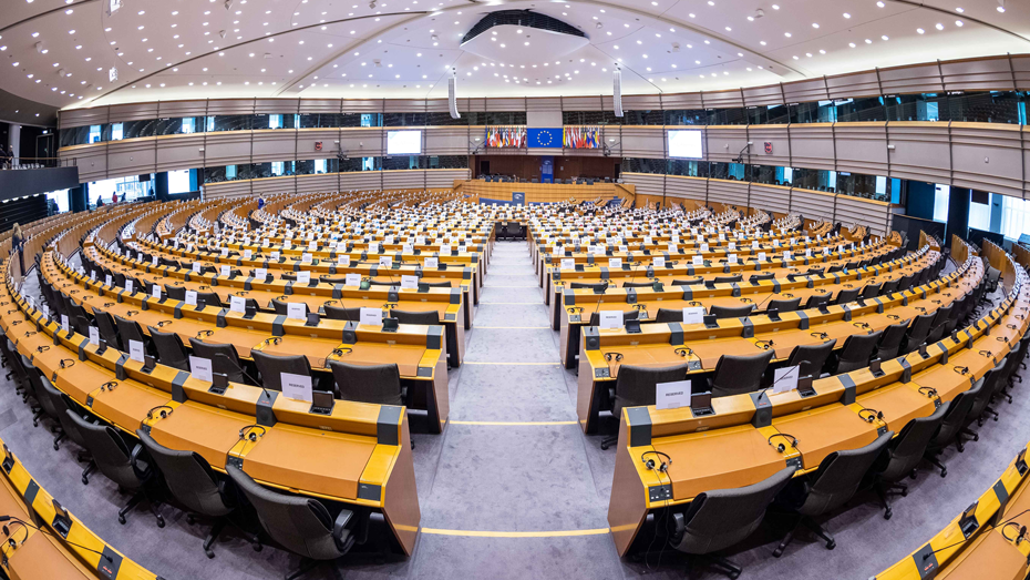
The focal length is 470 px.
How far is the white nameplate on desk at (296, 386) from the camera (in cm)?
435.5
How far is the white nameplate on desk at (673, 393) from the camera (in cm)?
423.8
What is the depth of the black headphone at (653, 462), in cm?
373.8
